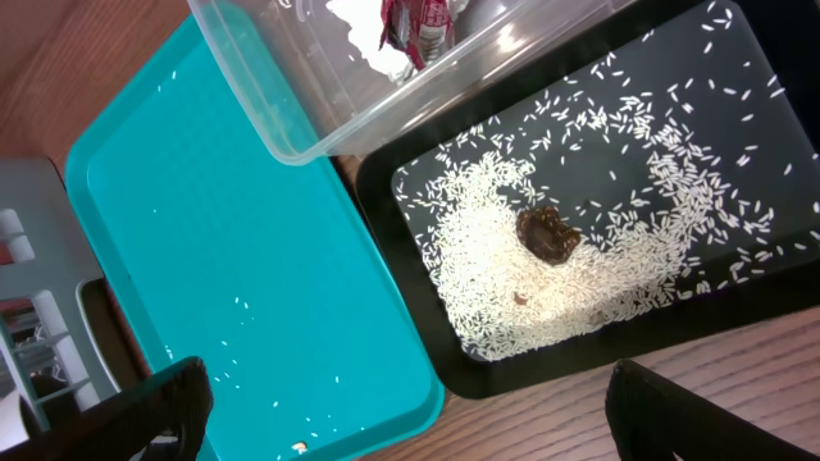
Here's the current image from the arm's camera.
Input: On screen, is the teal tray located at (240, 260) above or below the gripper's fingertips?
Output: In the picture, the teal tray located at (240, 260) is above the gripper's fingertips.
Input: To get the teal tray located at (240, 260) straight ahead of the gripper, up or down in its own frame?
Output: The gripper should go down.
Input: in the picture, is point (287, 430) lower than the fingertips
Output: Yes.
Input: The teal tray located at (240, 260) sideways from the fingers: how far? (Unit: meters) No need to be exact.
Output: It comes to 0.16 meters to the left.
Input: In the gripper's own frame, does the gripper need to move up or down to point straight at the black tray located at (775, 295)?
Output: It's down.
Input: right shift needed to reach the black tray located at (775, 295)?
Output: yes
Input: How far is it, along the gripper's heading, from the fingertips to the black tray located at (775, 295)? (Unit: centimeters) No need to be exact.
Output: It's 13 centimeters.
